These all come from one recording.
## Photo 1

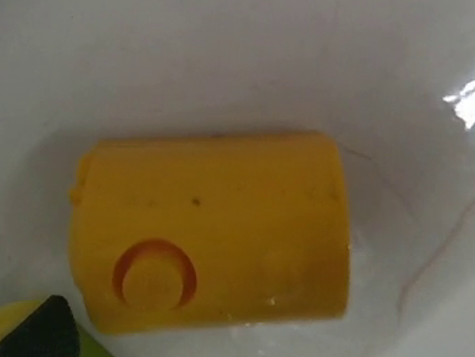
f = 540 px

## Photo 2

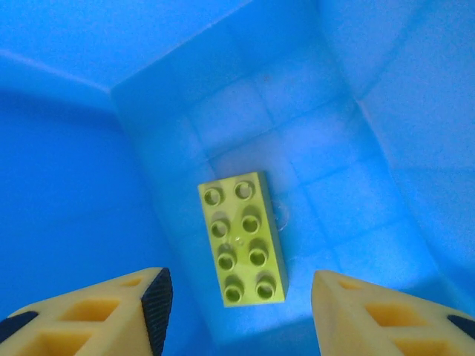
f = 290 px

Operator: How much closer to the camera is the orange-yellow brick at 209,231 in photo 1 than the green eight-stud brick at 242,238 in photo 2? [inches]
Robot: 2.3 inches
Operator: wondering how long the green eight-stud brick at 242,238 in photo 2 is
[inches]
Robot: ~2.6 inches
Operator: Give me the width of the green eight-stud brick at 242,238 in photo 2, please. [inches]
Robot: ~1.4 inches
